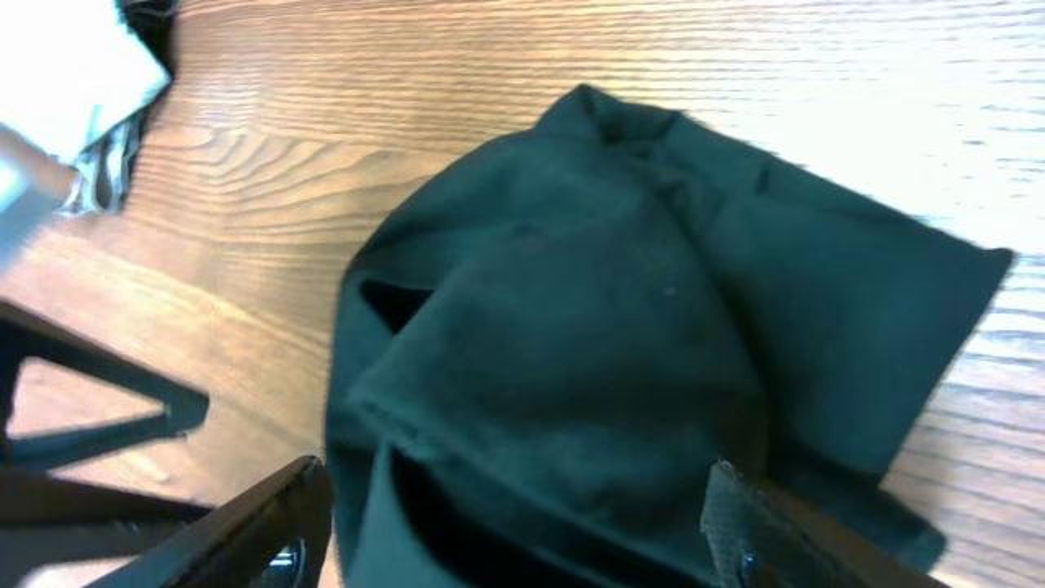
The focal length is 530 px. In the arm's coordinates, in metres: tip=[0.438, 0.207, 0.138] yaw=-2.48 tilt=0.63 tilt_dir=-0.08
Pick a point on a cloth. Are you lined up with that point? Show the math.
Cloth: at (622, 358)
Spot straight below the gripper: (604, 425)
Error right in the image ≈ 0.002 m
Error up in the image ≈ 0.016 m
Image right, in the arm's axes = (cos(yaw), sin(yaw)) = (cos(-2.48), sin(-2.48)) = (-0.789, -0.614)
Image up, in the arm's axes = (-sin(yaw), cos(yaw)) = (0.614, -0.789)
Move = error right × image right + error up × image up = 0.002 × (-0.789, -0.614) + 0.016 × (0.614, -0.789) = (0.008, -0.014) m
Target = tip + move = (0.438, 0.207) + (0.008, -0.014) = (0.446, 0.193) m
Length of the move = √(0.008² + (-0.014)²) = 0.016 m
Lined up (within 0.02 m)? 0.016 < 0.02, so yes
